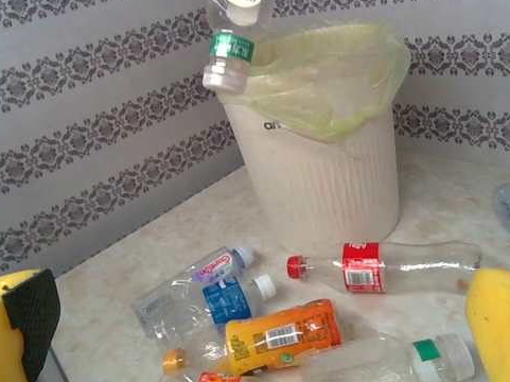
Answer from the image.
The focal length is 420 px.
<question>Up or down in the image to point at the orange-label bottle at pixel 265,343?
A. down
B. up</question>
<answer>A. down</answer>
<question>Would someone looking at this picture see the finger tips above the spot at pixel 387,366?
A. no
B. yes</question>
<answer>B. yes</answer>
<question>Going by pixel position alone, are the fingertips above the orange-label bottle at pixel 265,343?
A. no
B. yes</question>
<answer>B. yes</answer>
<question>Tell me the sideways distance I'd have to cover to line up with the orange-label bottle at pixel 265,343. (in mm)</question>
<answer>6 mm to the right</answer>
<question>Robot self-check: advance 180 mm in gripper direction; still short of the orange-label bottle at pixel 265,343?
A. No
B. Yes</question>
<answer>B. Yes</answer>
